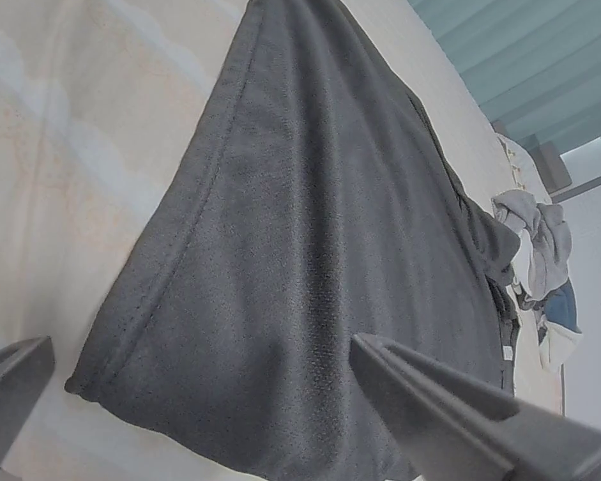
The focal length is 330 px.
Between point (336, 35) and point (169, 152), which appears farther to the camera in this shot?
point (336, 35)

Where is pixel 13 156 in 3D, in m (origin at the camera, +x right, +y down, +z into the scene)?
(-0.086, -0.023, 0.074)

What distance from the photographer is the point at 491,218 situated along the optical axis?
0.418 metres

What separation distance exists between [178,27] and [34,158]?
110 mm

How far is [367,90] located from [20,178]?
274mm

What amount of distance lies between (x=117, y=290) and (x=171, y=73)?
0.335ft

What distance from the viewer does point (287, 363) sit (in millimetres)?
136

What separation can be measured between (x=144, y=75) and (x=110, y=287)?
9.1 centimetres

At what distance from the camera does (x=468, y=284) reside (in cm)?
36.2

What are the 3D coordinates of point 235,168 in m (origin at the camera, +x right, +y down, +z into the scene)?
(-0.028, -0.031, 0.141)

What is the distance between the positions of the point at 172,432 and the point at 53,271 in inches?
2.51

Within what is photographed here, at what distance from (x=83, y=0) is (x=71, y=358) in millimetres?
148

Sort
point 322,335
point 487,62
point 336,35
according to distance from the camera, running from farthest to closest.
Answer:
point 487,62 > point 336,35 > point 322,335

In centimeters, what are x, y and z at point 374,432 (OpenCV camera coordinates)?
(4.3, 10.2, 17.3)

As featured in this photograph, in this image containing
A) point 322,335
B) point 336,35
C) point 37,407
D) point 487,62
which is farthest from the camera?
point 487,62

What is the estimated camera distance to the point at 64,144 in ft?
0.286

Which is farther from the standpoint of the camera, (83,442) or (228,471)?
(228,471)

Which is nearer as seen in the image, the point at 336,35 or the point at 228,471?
the point at 228,471

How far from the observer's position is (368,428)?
0.555 ft

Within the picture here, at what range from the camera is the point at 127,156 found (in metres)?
0.106

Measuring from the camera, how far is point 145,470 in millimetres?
90

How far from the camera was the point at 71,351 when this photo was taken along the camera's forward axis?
3.17 inches

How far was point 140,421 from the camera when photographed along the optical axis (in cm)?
8.9
